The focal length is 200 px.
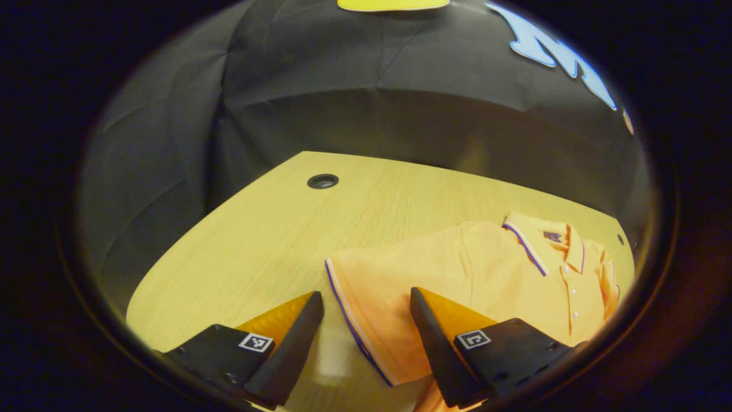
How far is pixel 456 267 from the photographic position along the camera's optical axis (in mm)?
170

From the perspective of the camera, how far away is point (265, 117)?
0.459 m

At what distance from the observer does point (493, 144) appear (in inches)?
12.57

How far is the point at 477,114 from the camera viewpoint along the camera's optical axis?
295mm

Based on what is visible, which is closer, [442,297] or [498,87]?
[442,297]

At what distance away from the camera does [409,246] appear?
0.674 feet

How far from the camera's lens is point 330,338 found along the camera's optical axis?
0.117 m

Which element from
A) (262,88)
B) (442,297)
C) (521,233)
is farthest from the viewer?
(262,88)

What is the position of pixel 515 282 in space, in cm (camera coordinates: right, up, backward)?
(15.0, -8.7, -13.4)

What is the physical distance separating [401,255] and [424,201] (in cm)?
12.1

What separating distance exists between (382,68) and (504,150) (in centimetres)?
32.3

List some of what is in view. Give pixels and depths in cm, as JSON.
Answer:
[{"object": "wooden table", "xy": [264, 239], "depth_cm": 21.0}, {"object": "orange polo shirt", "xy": [491, 270], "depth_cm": 15.4}]

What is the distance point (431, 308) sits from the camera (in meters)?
0.107

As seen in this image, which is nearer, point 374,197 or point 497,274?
point 497,274

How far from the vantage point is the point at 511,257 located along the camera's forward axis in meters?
0.159

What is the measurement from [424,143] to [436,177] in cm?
9.6

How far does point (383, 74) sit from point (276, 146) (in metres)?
0.384

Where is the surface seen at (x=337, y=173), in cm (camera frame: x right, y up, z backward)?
(-5.5, 7.1, -36.1)
